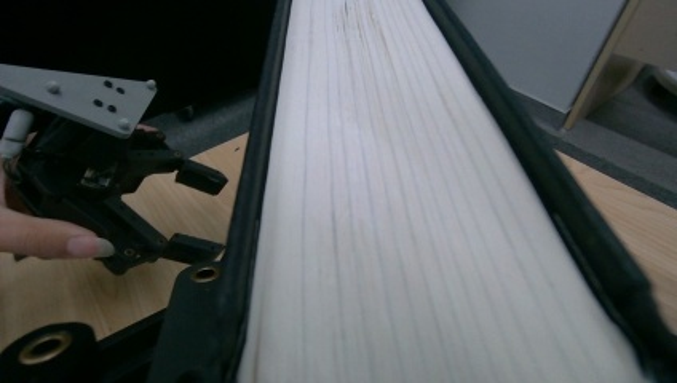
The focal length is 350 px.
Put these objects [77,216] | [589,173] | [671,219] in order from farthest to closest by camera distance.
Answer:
[589,173]
[671,219]
[77,216]

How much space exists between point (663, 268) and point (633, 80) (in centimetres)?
174.2

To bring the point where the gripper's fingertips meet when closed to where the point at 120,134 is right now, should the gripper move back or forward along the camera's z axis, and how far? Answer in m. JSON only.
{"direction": "forward", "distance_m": 0.097}

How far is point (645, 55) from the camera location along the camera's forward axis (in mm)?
1097

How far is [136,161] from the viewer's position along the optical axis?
25.5cm

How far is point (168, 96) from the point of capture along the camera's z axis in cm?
133.5

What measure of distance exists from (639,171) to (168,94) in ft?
5.703

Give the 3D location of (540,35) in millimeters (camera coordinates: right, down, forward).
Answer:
(749, -574, 1269)

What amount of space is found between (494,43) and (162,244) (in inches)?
61.05

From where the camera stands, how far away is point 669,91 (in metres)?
1.507

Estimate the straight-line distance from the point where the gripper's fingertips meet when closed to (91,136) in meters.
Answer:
0.195

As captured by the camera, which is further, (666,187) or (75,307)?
(666,187)

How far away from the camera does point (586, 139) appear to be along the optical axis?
52.31 inches

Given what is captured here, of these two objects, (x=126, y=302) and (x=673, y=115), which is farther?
(x=673, y=115)

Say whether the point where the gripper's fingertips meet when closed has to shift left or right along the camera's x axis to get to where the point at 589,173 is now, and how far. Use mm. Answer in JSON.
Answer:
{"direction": "right", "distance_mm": 273}

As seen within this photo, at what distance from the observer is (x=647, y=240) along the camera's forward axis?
12.59 inches

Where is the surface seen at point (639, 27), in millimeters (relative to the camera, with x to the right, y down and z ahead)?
(938, -508, 1072)

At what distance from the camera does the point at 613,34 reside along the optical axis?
1.108m

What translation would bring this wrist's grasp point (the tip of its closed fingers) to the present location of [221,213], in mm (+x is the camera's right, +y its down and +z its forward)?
(-129, 16, 247)

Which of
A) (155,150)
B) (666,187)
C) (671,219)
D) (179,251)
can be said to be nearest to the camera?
(179,251)

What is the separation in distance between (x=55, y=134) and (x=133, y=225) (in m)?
0.068

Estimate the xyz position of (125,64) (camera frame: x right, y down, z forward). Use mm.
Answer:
(-715, -428, 1161)

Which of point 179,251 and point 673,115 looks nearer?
point 179,251

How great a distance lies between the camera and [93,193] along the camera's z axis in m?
0.222

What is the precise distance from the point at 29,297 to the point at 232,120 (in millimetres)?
1282

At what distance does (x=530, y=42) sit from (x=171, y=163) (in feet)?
4.754

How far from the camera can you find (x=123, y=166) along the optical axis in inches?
9.70
